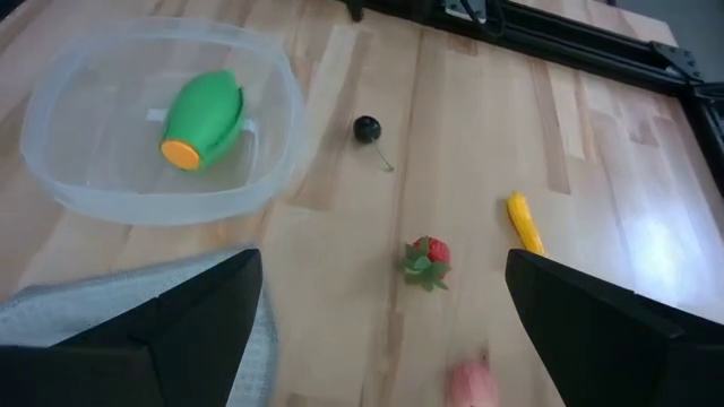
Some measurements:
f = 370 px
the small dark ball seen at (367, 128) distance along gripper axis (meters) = 0.226
